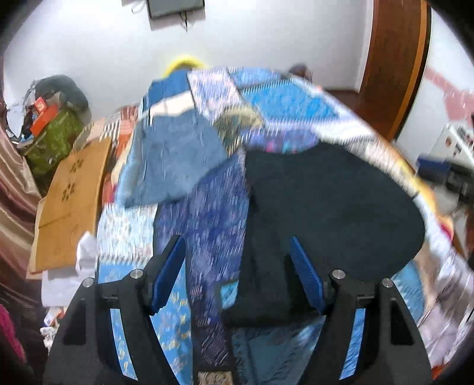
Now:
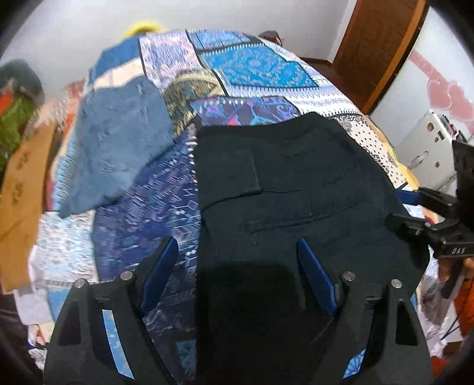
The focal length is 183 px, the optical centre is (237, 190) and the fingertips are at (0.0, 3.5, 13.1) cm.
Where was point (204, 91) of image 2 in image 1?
[248, 123]
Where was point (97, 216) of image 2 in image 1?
[159, 209]
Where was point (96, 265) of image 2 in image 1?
[153, 245]
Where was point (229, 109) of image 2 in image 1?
[267, 136]
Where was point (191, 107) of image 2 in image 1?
[238, 135]
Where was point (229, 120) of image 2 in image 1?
[267, 145]
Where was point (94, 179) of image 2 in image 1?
[158, 182]
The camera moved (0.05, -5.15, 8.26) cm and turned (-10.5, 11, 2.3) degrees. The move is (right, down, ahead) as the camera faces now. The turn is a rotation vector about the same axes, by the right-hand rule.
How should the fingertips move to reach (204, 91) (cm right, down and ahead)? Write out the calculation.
In image 1: (248, 123)
Lens distortion: too large to triangulate
Depth ≈ 28.4 cm
Right of the camera ≈ -5.9 cm
Down from the camera ≈ -17.6 cm
Offset = (right, down, depth) - fingertips = (-5.9, -17.6, 28.4) - (0.0, 3.5, 13.1) = (-5.9, -21.1, 15.3) cm
Is that point where the fingertips would close? no
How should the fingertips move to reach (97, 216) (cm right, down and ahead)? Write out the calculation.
In image 1: (159, 209)
Lens distortion: too large to triangulate
Depth ≈ 20.8 cm
Right of the camera ≈ -20.7 cm
Down from the camera ≈ 3.8 cm
Offset = (right, down, depth) - fingertips = (-20.7, 3.8, 20.8) - (0.0, 3.5, 13.1) = (-20.7, 0.3, 7.7) cm
Is that point where the fingertips would close? no
